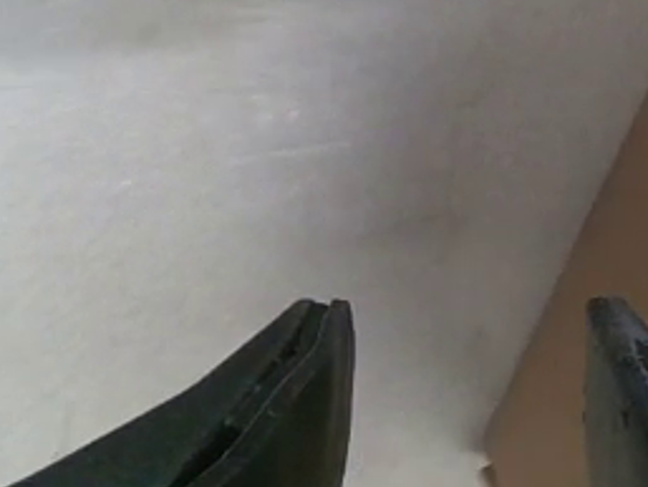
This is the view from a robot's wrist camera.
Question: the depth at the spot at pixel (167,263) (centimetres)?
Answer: It's about 21 centimetres away.

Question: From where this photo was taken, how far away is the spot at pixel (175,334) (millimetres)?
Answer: Roughly 217 millimetres.

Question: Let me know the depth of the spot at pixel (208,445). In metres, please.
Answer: I'd estimate 0.10 metres.

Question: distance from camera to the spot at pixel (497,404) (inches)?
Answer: Approximately 10 inches.

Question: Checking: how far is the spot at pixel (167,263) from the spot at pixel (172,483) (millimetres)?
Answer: Estimated: 123 millimetres.

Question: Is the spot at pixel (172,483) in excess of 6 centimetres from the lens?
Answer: yes

